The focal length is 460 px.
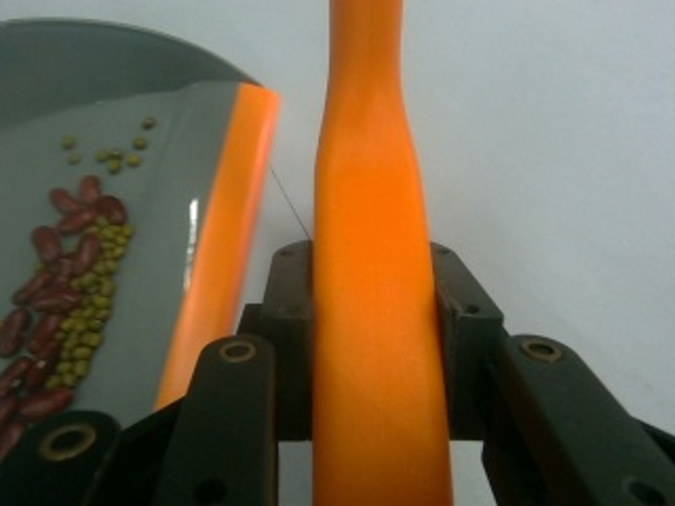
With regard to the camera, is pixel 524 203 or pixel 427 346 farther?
pixel 524 203

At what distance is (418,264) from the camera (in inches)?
3.45

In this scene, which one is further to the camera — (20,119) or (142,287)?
(20,119)

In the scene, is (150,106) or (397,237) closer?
(397,237)

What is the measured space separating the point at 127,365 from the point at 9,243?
6.7 centimetres

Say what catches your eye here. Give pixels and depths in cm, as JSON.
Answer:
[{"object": "brush handle", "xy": [372, 317], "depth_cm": 8.2}]

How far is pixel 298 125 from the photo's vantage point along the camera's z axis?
0.606 feet

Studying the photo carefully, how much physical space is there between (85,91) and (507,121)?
0.176m

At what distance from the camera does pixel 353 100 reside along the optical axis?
0.345 feet

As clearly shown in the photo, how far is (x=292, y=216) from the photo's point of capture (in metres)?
0.168

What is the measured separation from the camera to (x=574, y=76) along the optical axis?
0.656 feet

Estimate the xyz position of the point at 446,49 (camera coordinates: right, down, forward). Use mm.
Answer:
(48, -90, 204)

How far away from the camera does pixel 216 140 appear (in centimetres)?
18.1

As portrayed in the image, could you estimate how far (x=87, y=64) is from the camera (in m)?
0.185

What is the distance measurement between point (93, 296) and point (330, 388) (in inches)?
4.40

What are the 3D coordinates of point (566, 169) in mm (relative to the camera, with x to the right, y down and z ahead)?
(88, -32, 180)

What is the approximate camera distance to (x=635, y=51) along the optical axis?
20.7 cm

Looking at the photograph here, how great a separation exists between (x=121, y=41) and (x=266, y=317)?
0.161 m
